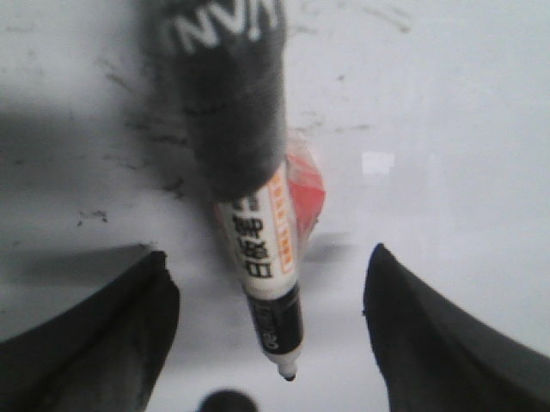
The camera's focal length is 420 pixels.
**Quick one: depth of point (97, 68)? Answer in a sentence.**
I'd say 3.7 in.

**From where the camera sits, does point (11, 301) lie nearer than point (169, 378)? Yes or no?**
Yes.

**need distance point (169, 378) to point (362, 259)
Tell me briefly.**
Around 4.5 in.

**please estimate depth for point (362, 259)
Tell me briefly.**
Maybe 6.0 in.

